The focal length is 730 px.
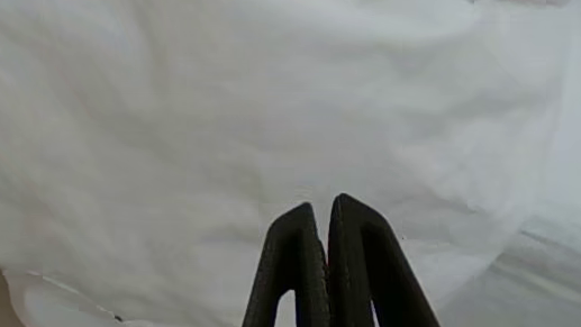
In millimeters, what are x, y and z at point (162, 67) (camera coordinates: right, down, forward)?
(-42, -30, 242)

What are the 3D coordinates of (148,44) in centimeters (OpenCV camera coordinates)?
(-4.5, -3.7, 23.8)

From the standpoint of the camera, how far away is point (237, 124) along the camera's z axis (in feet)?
0.83

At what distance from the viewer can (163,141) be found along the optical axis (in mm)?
260

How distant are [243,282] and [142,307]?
1.91 inches

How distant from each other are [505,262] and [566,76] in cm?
9.4

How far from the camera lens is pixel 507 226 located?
0.32 m

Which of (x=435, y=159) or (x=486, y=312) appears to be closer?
(x=435, y=159)

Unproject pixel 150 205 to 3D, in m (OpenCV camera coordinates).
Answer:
(-0.054, 0.016, 0.277)

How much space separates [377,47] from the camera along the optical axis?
248 mm

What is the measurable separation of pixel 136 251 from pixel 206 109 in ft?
0.24

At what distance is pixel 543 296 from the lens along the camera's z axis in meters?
0.40

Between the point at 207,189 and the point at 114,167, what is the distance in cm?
3.5

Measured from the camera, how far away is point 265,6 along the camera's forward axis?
0.755 ft

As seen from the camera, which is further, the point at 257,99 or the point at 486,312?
the point at 486,312

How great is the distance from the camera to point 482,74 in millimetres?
279

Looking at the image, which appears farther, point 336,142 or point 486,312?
point 486,312

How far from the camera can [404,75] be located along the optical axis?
0.844ft

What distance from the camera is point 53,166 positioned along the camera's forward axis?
270 mm

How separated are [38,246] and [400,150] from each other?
149 millimetres

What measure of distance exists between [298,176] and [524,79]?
102mm
